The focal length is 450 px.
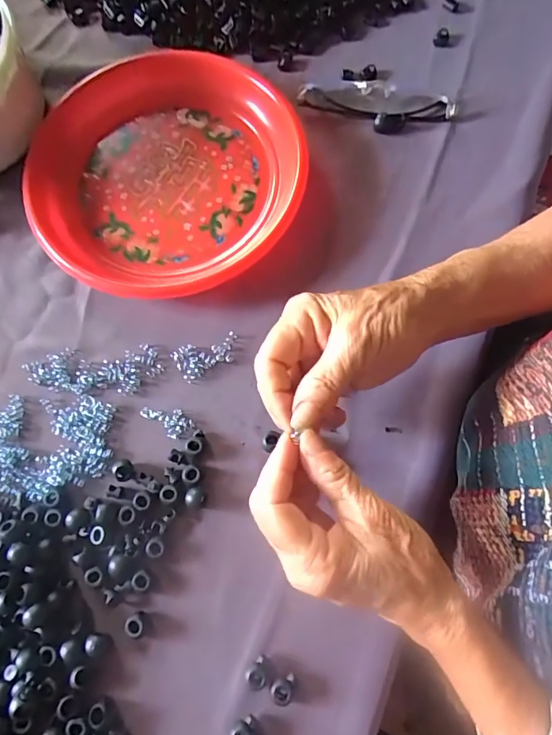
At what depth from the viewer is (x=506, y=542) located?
268 millimetres

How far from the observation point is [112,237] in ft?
1.220

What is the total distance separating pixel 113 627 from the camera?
0.295 m

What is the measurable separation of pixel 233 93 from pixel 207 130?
39mm

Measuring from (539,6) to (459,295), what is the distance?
517 millimetres

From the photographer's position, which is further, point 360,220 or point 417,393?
point 360,220

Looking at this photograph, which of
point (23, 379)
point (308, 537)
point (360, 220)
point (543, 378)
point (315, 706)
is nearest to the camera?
point (308, 537)

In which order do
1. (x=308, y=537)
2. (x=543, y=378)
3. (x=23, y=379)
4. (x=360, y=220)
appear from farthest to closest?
(x=360, y=220), (x=23, y=379), (x=543, y=378), (x=308, y=537)

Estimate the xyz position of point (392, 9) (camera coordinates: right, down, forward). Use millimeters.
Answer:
(112, -344, 429)

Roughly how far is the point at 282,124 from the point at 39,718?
0.457m

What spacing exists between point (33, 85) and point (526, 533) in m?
0.499

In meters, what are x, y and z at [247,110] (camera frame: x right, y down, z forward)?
(-0.025, -0.226, 0.392)

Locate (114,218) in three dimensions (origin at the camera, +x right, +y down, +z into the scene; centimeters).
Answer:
(-13.6, -12.5, 37.5)

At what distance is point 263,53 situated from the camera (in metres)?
0.415

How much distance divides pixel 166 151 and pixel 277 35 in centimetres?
15.7

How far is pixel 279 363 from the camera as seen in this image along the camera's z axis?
25.7 centimetres

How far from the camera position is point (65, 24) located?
429mm

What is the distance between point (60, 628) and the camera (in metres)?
0.289

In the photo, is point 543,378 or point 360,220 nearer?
point 543,378

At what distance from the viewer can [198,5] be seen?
0.413m

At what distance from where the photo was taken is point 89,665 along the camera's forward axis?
0.931 feet

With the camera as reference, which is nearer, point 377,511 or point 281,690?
point 377,511

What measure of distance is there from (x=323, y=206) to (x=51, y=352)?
9.79 inches
